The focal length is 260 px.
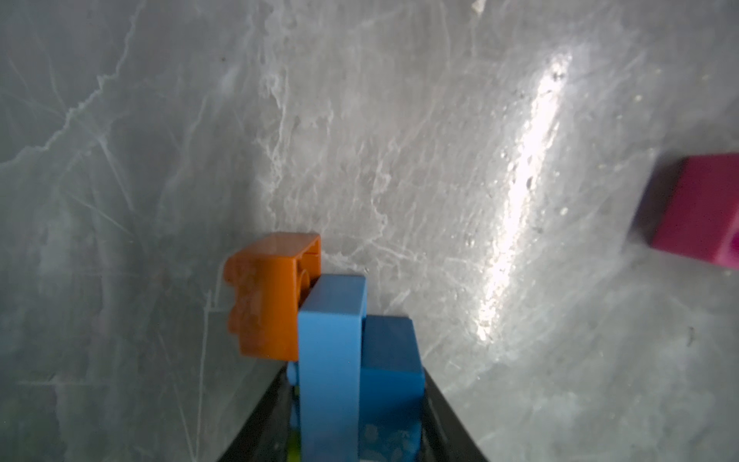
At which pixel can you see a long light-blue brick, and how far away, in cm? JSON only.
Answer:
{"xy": [331, 360], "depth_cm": 7.5}

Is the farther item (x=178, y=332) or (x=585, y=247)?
(x=178, y=332)

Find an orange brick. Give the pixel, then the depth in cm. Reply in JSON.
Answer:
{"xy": [268, 295], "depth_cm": 8.1}

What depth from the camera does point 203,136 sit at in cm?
10.2

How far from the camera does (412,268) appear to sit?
10.3 cm

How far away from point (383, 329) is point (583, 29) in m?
0.117

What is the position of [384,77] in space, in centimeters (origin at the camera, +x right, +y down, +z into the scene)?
(1.0, -5.2, 9.2)

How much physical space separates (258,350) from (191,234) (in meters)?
0.057

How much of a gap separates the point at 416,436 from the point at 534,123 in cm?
10.4

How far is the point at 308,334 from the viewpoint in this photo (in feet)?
0.246

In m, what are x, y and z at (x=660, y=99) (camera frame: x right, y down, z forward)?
(0.101, -0.041, 0.086)

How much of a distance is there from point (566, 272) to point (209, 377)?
158 mm

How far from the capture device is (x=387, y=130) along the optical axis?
9.5 cm

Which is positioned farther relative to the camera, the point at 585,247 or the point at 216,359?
the point at 216,359

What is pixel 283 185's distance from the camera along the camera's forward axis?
0.335 ft

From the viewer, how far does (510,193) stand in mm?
95

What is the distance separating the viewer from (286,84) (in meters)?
0.096

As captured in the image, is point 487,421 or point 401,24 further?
point 487,421

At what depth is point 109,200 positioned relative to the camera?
0.110 metres

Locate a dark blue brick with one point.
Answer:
(389, 351)
